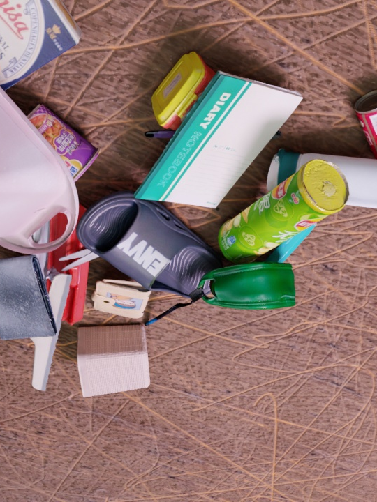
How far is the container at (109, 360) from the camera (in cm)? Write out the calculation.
Edge pixels: (77, 362), (148, 362)
Actual size across the view: about 11.8 cm
Size in pixels = 148 - 77 = 71 px
Focal length: about 640 px
Distance = focal length * actual size / size in pixels = 640 * 11.8 / 71 = 106.4 cm
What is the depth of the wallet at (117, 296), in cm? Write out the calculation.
Edge pixels: (94, 291), (147, 303)
Actual size across the view: about 8.4 cm
Size in pixels = sqrt((147 - 94)^2 + (303 - 291)^2) = 54 px
Distance = focal length * actual size / size in pixels = 640 * 8.4 / 54 = 99.6 cm
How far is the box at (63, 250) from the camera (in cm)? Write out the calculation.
Edge pixels: (63, 214), (69, 323)
Actual size across the view: about 16.1 cm
Size in pixels = sqrt((69 - 63)^2 + (323 - 214)^2) = 109 px
Distance = focal length * actual size / size in pixels = 640 * 16.1 / 109 = 94.5 cm
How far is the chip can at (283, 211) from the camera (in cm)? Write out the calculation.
Edge pixels: (221, 253), (344, 175)
Actual size across the view: about 19.6 cm
Size in pixels = sqrt((344 - 221)^2 + (253 - 175)^2) = 146 px
Distance = focal length * actual size / size in pixels = 640 * 19.6 / 146 = 85.9 cm
